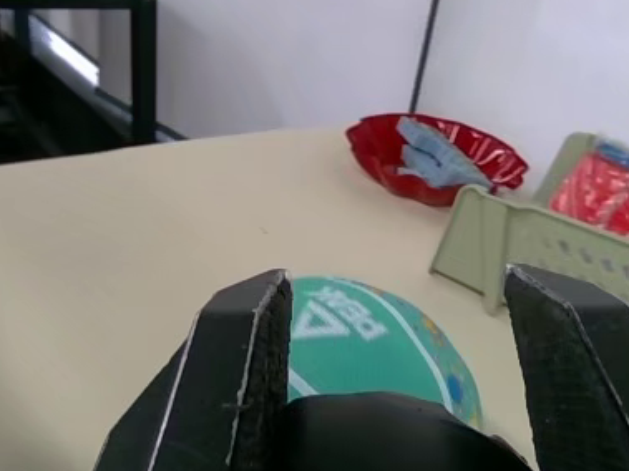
(1) I want the one farther from the camera, the spot at [435, 161] or the spot at [619, 443].
Solution: The spot at [435, 161], I'd say.
(2) I want the one farther from the camera, the spot at [513, 179] or the spot at [417, 120].
Solution: The spot at [417, 120], I'd say.
(3) I want the one farther from the camera, the spot at [478, 145] or the spot at [367, 466].
Solution: The spot at [478, 145], I'd say.
(4) how far away is the spot at [450, 266] from the camera in this shot
Answer in centimetres.
Solution: Roughly 63.1 cm.
(5) If you measured straight from the spot at [478, 145] to the spot at [367, 466] with a ruler, what would you get (centimetres)?
Solution: Estimated: 88.1 cm.
